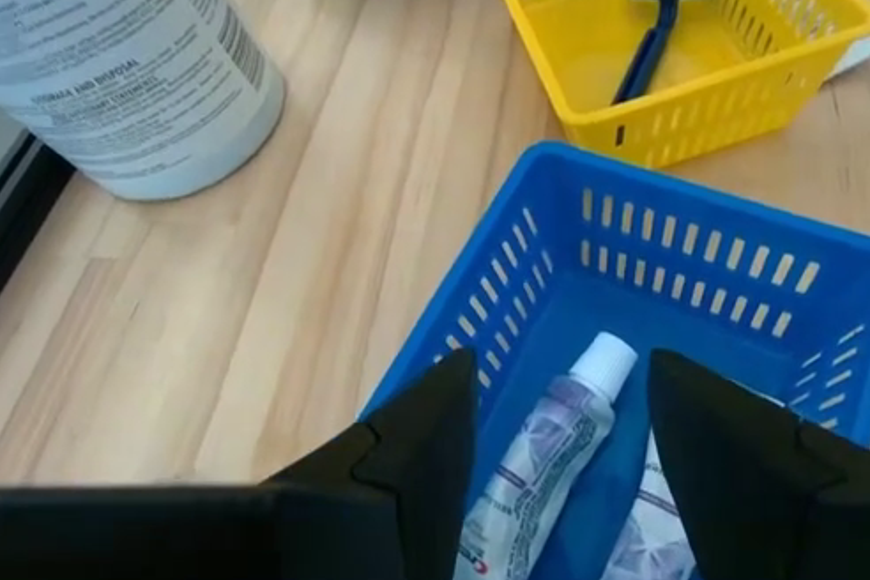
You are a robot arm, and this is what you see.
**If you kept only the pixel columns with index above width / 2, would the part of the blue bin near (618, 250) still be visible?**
Yes

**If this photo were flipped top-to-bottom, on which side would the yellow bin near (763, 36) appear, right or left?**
Right

